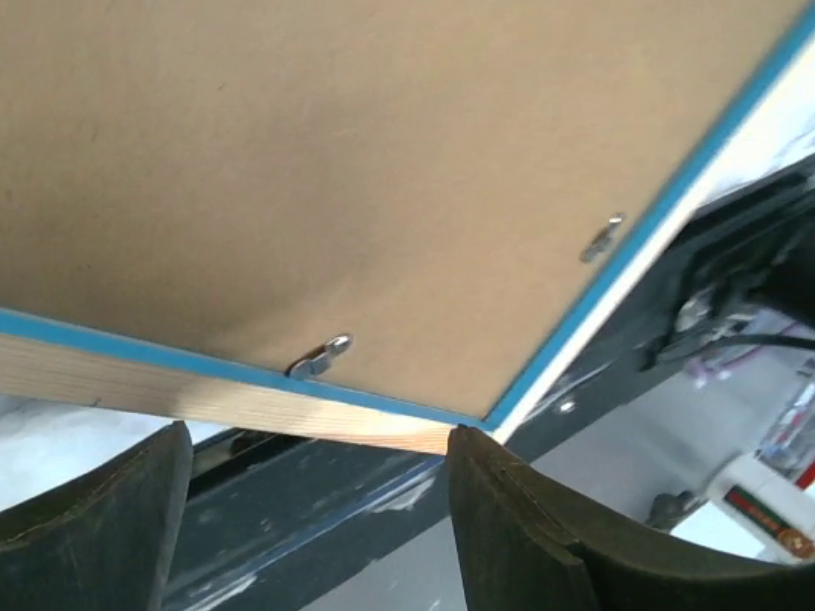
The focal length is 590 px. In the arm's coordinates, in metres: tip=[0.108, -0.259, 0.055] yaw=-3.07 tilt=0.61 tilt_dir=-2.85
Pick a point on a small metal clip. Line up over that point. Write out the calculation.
Small metal clip: at (315, 365)
Spot straight below the gripper: (253, 359)
Error right in the image: about 0.019 m
Error up in the image: about -0.012 m
Image right, in the arm's axes = (cos(yaw), sin(yaw)) = (cos(-3.07), sin(-3.07)) = (-0.997, -0.072)
Image up, in the arm's axes = (-sin(yaw), cos(yaw)) = (0.072, -0.997)
Move = error right * image right + error up * image up = 0.019 * (-0.997, -0.072) + (-0.012) * (0.072, -0.997) = (-0.020, 0.011) m
Target = tip + move = (0.108, -0.259) + (-0.020, 0.011) = (0.088, -0.248) m
Length of the move = sqrt((-0.020)^2 + 0.011^2) = 0.023 m
Lined up already (within 0.02 m)? 0.023 >= 0.02, so no
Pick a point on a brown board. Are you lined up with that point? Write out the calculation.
Brown board: at (238, 177)
Spot straight below the gripper: (253, 359)
Error right in the image: about 0.002 m
Error up in the image: about 0.056 m
Image right, in the arm's axes = (cos(yaw), sin(yaw)) = (cos(-3.07), sin(-3.07)) = (-0.997, -0.072)
Image up, in the arm's axes = (-sin(yaw), cos(yaw)) = (0.072, -0.997)
Move = error right * image right + error up * image up = 0.002 * (-0.997, -0.072) + 0.056 * (0.072, -0.997) = (0.002, -0.056) m
Target = tip + move = (0.108, -0.259) + (0.002, -0.056) = (0.110, -0.315) m
Length of the move = sqrt(0.002^2 + (-0.056)^2) = 0.056 m
Lined up (within 0.02 m)? 0.056 >= 0.02, so no
